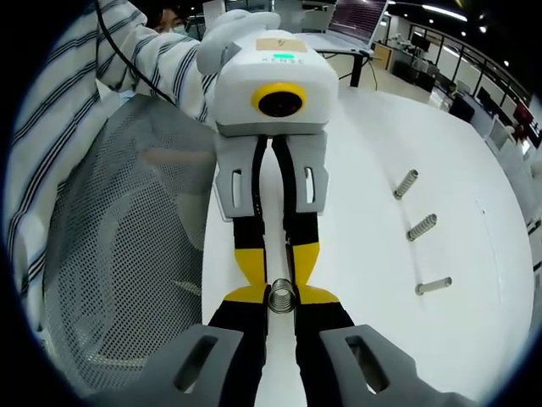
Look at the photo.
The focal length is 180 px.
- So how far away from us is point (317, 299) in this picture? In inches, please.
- It's 3.4 inches away.
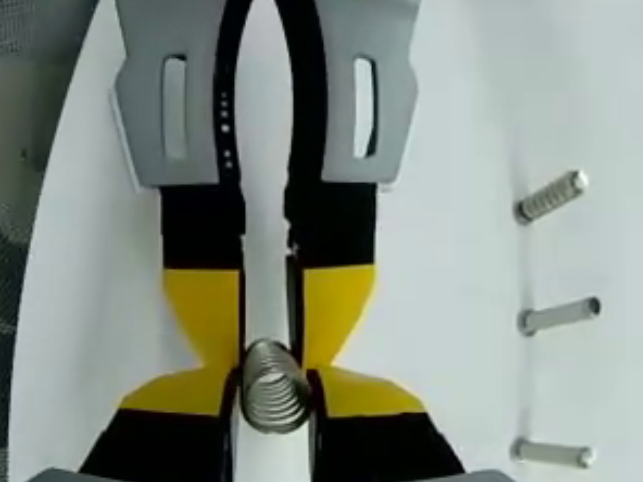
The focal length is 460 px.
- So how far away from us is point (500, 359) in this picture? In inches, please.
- It's 9.9 inches away.
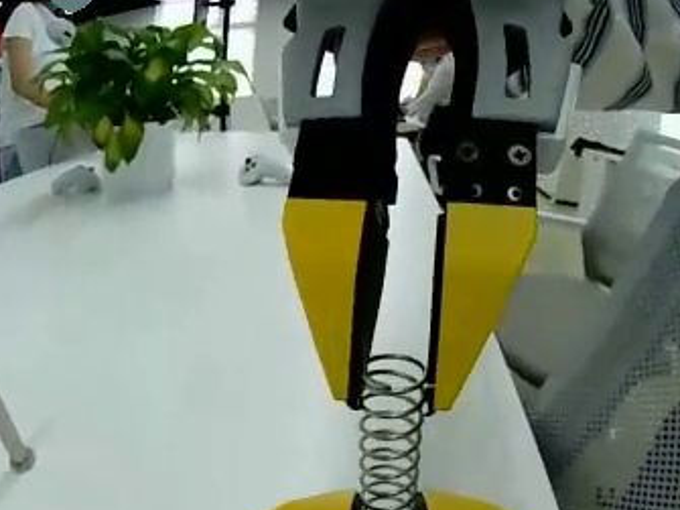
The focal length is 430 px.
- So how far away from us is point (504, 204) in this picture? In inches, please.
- It's 3.5 inches away.
